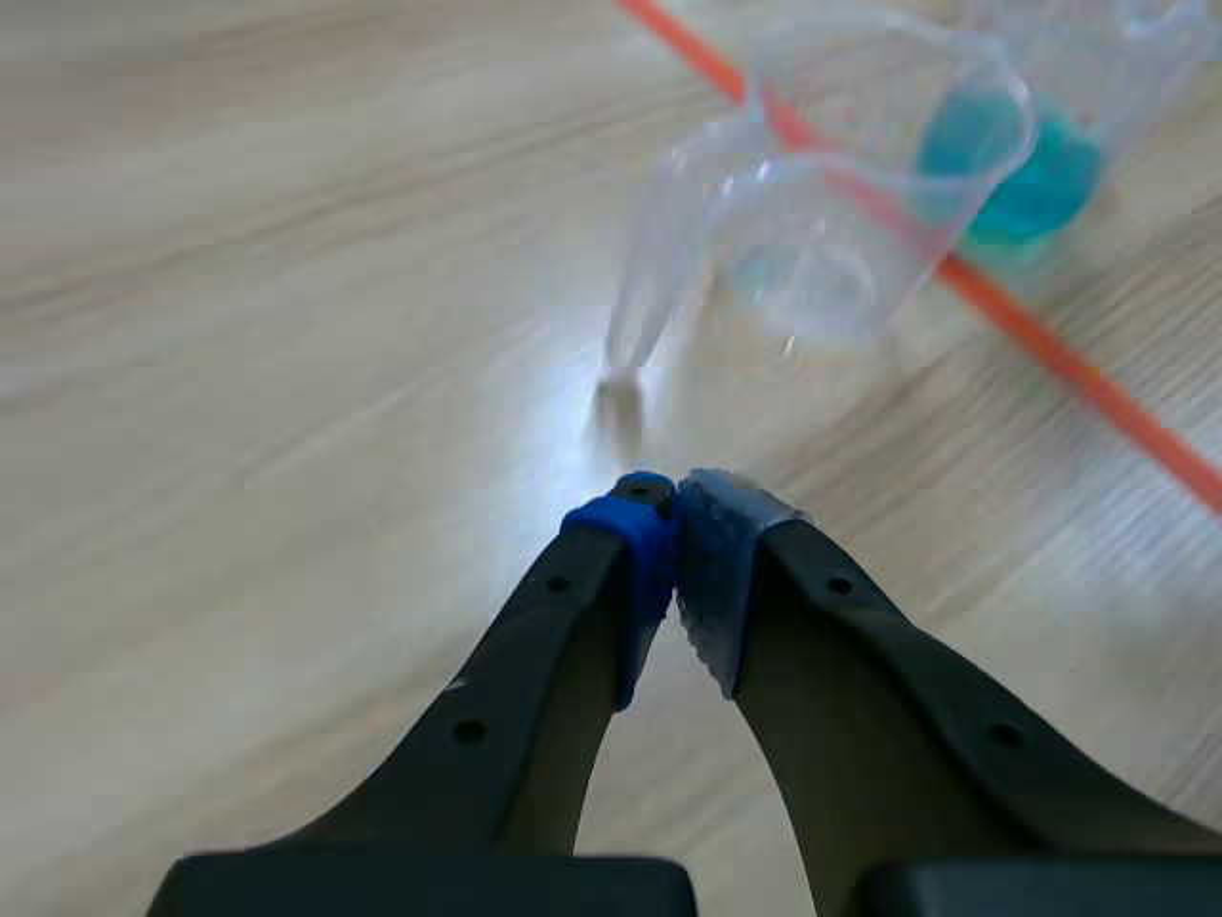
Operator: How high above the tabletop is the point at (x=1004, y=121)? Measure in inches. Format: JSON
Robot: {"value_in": 2.3}
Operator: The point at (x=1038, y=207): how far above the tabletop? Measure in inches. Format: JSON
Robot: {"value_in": 1.1}
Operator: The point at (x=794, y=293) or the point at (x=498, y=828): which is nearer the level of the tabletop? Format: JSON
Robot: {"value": "point at (x=794, y=293)"}
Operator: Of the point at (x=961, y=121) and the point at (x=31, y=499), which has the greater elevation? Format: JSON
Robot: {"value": "point at (x=961, y=121)"}
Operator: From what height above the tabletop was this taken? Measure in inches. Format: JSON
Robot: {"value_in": 8.3}
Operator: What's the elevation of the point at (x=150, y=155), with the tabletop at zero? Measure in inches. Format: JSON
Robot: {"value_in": 0.0}
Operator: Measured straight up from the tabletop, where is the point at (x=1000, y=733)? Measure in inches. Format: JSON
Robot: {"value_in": 5.8}
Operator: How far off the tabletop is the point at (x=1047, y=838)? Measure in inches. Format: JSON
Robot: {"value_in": 6.1}
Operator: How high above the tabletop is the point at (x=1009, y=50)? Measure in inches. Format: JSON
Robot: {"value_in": 2.2}
